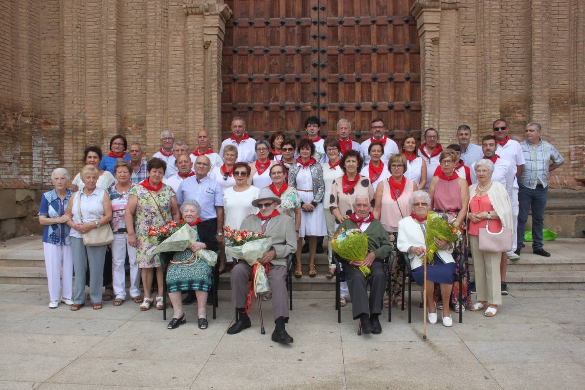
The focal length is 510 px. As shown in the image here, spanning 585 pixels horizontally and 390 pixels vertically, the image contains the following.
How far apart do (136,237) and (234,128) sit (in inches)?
95.2

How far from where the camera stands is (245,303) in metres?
5.10

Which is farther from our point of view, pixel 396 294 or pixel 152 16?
pixel 152 16

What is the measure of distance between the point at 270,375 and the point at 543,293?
416cm

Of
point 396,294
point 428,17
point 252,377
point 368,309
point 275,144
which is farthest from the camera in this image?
point 428,17

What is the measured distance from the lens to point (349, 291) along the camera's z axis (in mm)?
5602

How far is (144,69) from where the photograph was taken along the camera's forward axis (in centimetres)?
988

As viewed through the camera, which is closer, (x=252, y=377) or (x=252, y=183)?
(x=252, y=377)

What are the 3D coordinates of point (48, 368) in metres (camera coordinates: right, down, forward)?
(-1.94, 1.37, 4.07)

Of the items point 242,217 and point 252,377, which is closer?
point 252,377

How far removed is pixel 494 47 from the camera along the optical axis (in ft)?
30.5

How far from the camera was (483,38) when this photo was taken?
934 cm

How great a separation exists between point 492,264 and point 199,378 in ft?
11.1

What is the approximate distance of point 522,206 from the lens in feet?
24.2

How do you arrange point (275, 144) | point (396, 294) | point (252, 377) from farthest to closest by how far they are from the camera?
point (275, 144) → point (396, 294) → point (252, 377)

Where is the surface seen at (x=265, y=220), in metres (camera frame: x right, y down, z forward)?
(-0.29, 0.28, 5.54)

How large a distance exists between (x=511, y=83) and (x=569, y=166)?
1820 millimetres

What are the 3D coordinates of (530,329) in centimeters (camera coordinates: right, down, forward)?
(230, 130, 495)

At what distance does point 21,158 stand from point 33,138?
1.48 feet

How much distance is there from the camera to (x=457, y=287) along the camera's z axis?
554 cm

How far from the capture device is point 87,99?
9.90m

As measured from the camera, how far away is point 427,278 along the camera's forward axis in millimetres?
5211

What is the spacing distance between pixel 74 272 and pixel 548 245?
22.9ft
